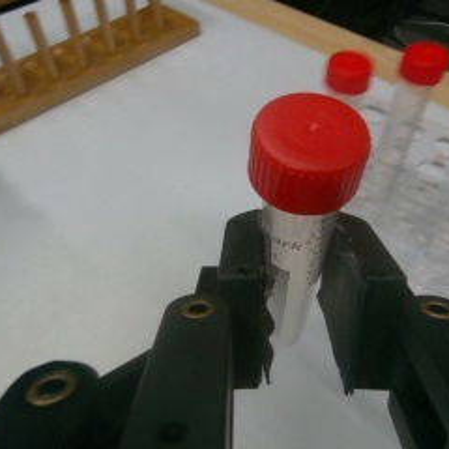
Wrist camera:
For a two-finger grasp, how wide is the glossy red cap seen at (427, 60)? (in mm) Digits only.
19

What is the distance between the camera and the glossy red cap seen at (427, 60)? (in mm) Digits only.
179

